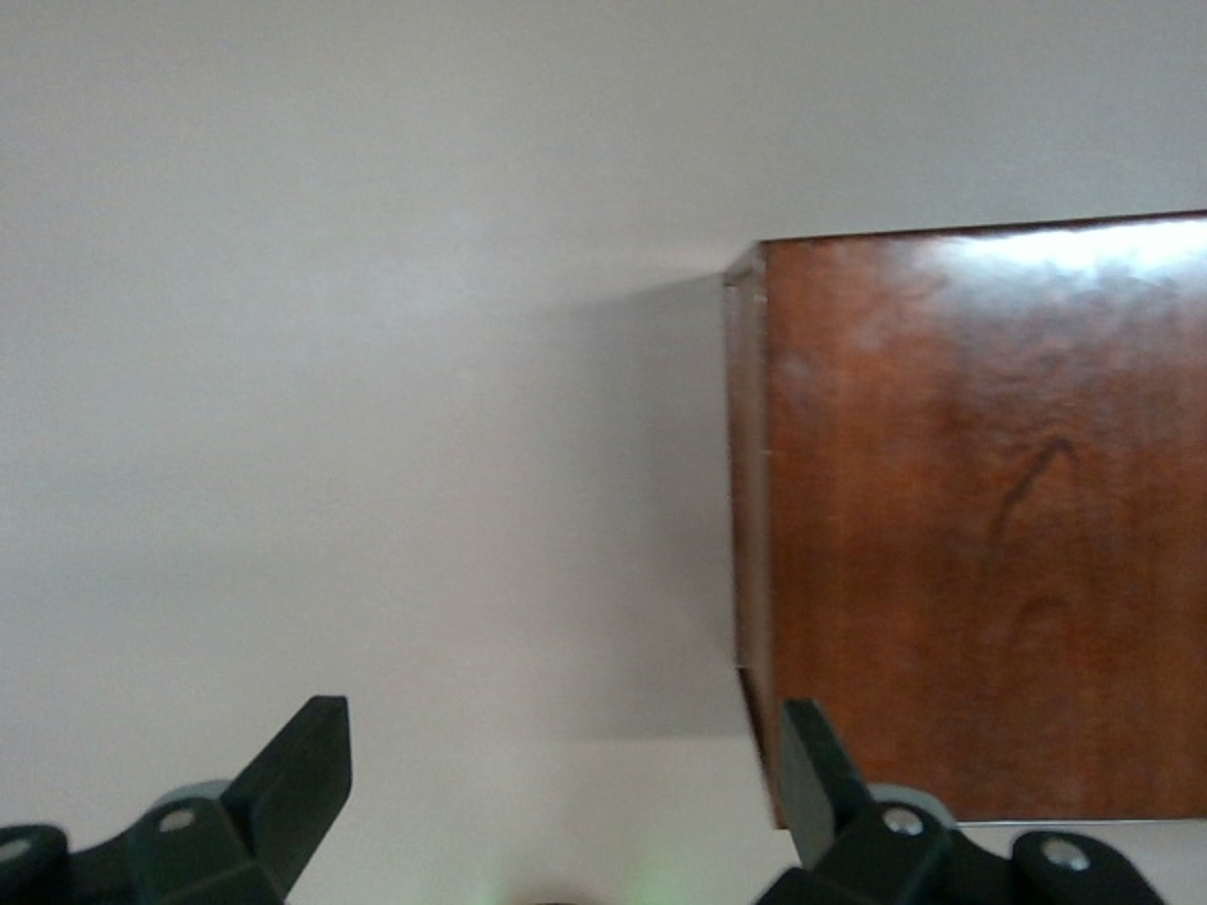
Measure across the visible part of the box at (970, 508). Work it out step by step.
Physical size ~ 33.7 cm
Endpoints: (965, 231), (976, 819)
Apparent size = sqrt((976 - 965)**2 + (819 - 231)**2) = 588 px
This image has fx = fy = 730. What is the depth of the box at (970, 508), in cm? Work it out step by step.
Distance from the camera = focal length * physical size / apparent size = 730 * 33.7 / 588 = 41.8 cm
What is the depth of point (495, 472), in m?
0.63
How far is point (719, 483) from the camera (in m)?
0.62
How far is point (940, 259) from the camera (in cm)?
37.7
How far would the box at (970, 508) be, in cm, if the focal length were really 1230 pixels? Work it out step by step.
Distance from the camera = focal length * physical size / apparent size = 1230 * 33.7 / 588 = 70.5 cm
